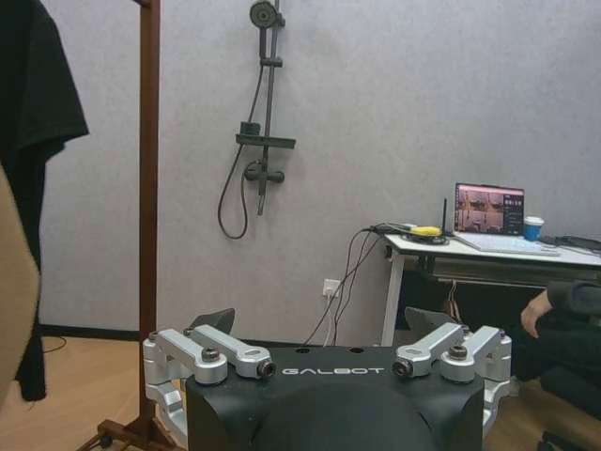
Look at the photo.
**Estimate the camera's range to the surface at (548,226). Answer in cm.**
191.0 cm from the camera.

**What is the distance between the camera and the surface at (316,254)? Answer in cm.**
It's roughly 191.3 cm from the lens.

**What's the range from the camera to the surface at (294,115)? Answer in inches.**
The depth is 70.6 in.

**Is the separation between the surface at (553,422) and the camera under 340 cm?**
Yes.

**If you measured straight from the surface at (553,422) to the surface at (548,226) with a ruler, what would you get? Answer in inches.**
My estimate is 36.6 in.

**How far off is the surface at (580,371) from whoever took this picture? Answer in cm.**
I'd say 113.7 cm.

